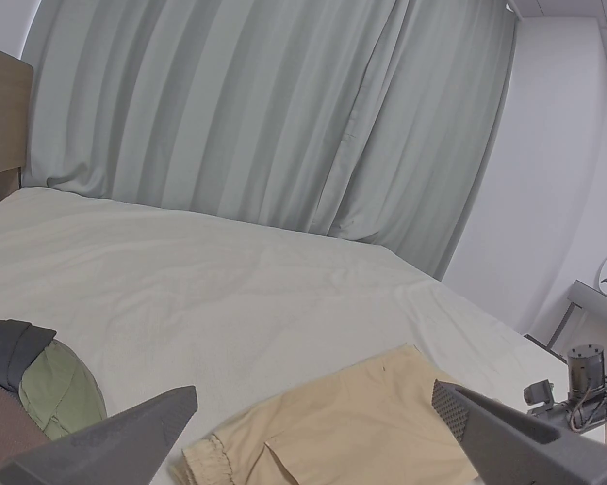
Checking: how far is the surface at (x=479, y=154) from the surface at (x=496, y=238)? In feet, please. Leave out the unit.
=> 2
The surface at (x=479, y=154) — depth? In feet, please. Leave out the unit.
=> 6
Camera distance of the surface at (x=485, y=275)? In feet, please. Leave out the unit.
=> 6
